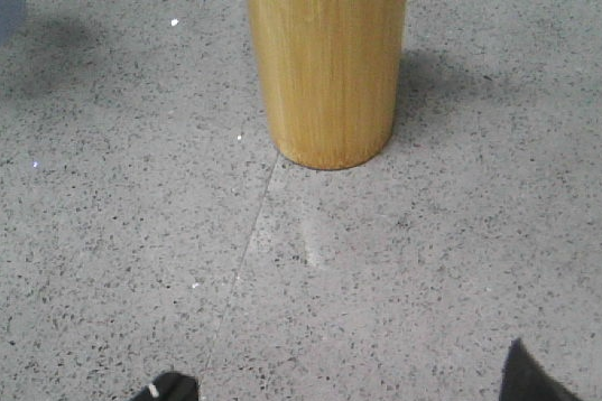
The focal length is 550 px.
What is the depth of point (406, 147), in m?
0.344
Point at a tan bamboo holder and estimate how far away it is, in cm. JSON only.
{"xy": [327, 53], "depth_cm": 26.5}
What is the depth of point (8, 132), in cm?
36.0
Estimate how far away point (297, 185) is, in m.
0.331
